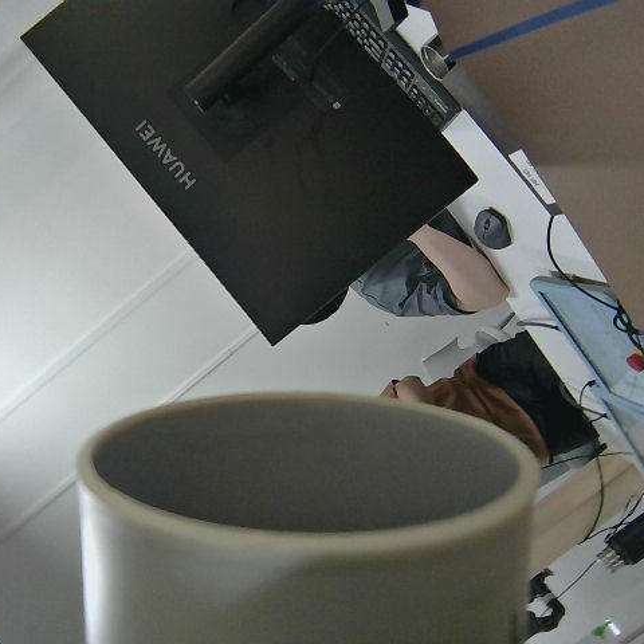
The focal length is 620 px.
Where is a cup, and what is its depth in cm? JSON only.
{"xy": [260, 517], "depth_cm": 15.3}
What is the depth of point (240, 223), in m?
0.81
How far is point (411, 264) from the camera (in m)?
1.53
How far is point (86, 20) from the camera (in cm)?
82.3
